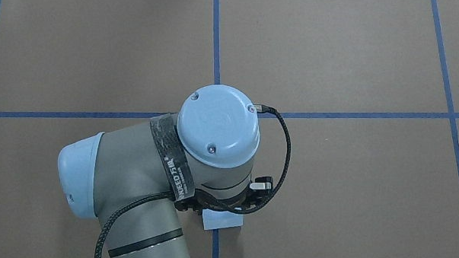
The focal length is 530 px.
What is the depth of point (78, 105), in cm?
90.1
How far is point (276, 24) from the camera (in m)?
0.97
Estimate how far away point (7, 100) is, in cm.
90.1
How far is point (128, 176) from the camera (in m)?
0.49
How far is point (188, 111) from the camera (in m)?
0.49
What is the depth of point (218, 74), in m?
0.93
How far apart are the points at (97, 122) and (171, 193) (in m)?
0.43
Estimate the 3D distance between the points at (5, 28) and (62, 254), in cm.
43.4
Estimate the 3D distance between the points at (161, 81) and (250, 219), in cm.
29.3
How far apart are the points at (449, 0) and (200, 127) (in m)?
0.72
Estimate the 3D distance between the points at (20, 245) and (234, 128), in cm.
48.9
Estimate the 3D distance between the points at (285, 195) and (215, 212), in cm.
13.9
